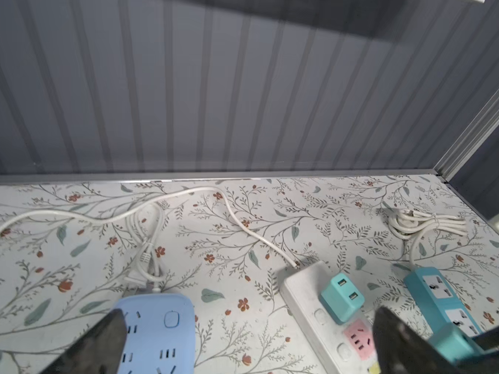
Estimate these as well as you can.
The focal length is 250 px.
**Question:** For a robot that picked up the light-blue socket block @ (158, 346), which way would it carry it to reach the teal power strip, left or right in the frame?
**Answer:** right

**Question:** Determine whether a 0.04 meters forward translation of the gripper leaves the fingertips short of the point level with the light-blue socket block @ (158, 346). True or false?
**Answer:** true

